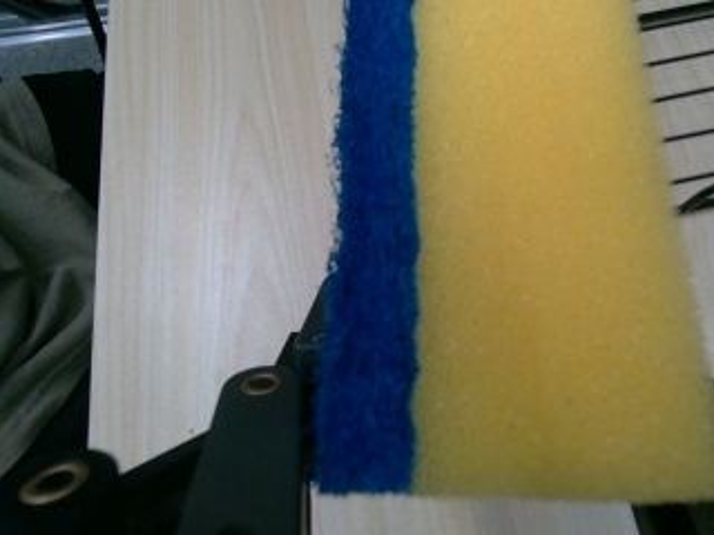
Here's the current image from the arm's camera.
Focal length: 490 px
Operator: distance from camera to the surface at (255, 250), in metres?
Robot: 0.214 metres or so.
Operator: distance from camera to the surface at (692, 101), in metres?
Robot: 0.215 metres or so.
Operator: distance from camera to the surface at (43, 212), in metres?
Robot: 0.317 metres or so.
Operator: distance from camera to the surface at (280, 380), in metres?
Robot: 0.082 metres or so.
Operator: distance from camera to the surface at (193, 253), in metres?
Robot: 0.217 metres or so.
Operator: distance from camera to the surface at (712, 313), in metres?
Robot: 0.181 metres or so.
